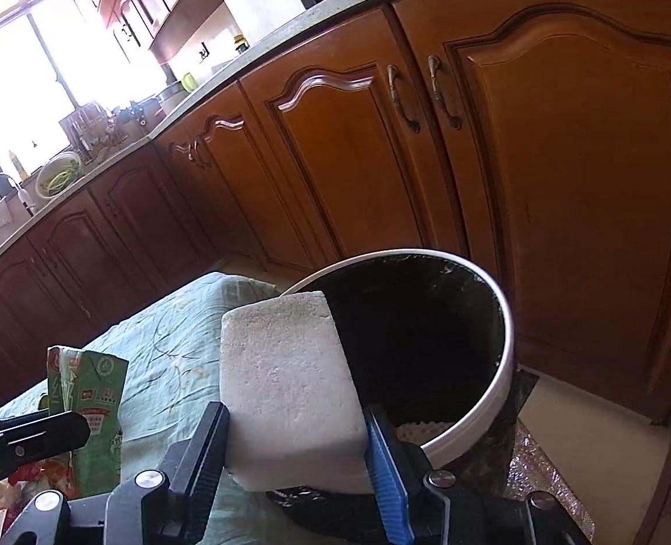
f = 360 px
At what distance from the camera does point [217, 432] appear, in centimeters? 9.5 centimetres
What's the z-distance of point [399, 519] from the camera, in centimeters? 6.8 centimetres
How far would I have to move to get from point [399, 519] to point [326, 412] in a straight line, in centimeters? 4.6 centimetres
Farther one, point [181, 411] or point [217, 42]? point [217, 42]
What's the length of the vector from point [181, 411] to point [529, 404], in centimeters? 65.0 centimetres
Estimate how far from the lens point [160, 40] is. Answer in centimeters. 143.1 centimetres
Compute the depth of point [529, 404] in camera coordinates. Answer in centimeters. 61.4 centimetres
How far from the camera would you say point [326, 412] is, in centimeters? 10.7 centimetres
